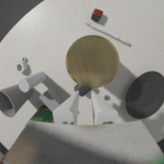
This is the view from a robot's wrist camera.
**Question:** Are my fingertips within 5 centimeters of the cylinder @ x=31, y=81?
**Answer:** nope

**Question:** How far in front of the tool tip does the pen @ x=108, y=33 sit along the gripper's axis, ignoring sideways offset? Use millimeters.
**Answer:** 74

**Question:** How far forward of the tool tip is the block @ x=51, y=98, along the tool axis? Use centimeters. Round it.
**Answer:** 5

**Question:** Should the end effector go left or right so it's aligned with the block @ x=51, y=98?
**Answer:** left

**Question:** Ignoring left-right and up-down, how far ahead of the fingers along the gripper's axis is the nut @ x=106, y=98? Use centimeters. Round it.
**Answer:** 8

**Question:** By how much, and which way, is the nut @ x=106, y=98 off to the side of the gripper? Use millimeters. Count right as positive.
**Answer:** +58

